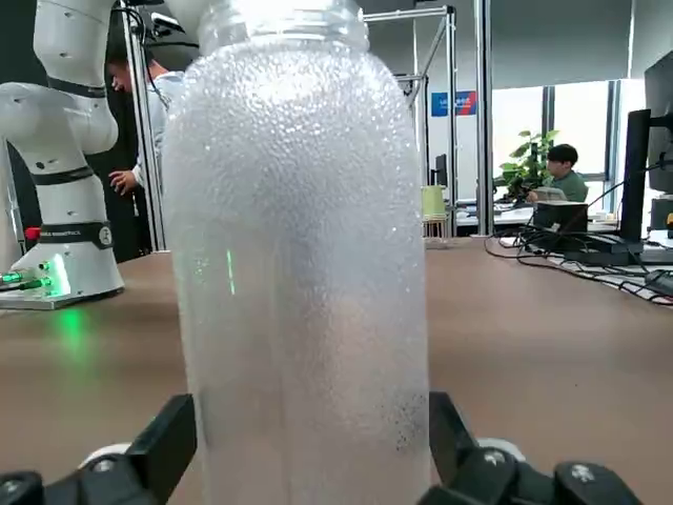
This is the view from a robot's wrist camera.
For this image, determine the depth of point column 571, row 408.
32.7 cm
Let me know the depth of point column 571, row 453.
27.4 cm
Tell me the distance from the viewpoint to point column 457, row 466.
10.5 cm
